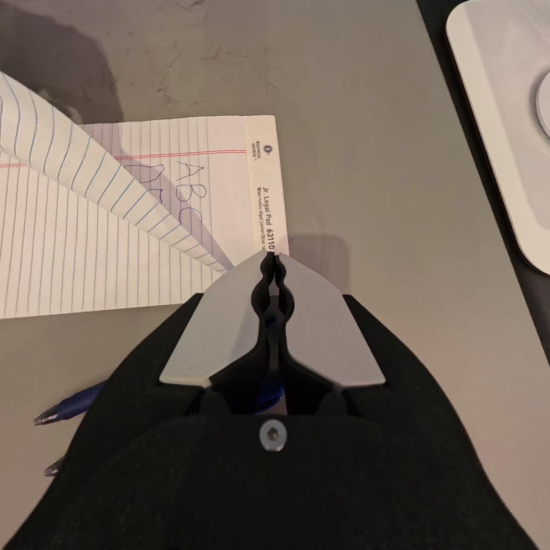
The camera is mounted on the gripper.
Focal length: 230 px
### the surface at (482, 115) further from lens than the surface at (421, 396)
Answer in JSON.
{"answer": true}

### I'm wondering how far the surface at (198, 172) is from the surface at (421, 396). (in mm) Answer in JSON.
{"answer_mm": 167}

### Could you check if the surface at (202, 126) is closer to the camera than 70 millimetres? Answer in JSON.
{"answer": false}

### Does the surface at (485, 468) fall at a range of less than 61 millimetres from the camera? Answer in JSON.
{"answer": false}

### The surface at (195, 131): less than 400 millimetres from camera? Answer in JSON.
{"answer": true}

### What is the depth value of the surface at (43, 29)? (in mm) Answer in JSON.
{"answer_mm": 173}

